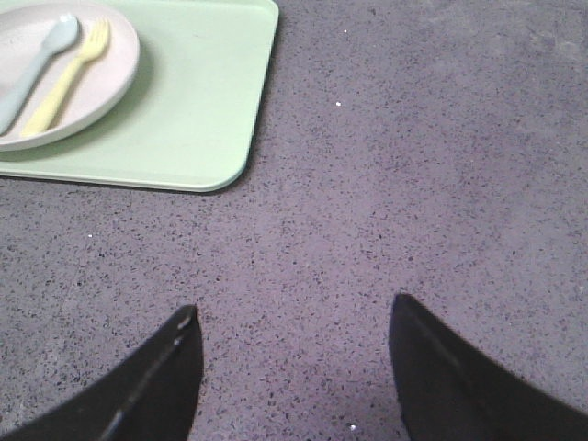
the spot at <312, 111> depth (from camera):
410 millimetres
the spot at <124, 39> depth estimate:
452 millimetres
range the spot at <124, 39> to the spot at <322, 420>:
392 millimetres
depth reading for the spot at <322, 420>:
265 millimetres
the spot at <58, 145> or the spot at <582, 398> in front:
the spot at <582, 398>
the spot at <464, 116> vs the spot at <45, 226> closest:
the spot at <45, 226>
